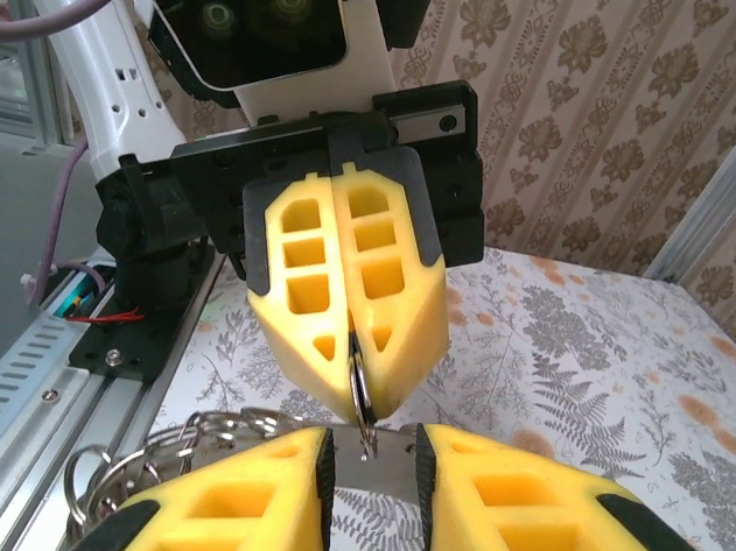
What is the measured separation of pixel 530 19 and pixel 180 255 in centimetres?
53.2

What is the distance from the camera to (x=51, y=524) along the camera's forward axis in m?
0.278

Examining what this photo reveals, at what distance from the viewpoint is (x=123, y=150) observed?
1.113 ft

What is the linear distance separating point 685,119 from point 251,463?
2.681 ft

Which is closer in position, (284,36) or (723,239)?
(284,36)

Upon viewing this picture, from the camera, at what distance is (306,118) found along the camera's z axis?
14.8 centimetres

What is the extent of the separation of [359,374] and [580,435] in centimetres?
41.1

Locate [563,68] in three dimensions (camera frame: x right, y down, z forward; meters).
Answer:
(0.274, -0.290, 0.628)

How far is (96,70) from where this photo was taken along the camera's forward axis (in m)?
0.335

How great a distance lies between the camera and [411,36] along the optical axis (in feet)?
0.650

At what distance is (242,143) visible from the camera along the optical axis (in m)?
0.141

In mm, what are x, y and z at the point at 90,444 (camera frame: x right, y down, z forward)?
(-198, 121, 323)

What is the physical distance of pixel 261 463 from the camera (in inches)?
2.96

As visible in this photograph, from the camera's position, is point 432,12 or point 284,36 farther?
point 432,12

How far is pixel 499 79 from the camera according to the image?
2.089 ft

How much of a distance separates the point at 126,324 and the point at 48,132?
1.410 ft

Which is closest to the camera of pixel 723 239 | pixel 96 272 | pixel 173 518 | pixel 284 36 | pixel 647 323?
pixel 173 518
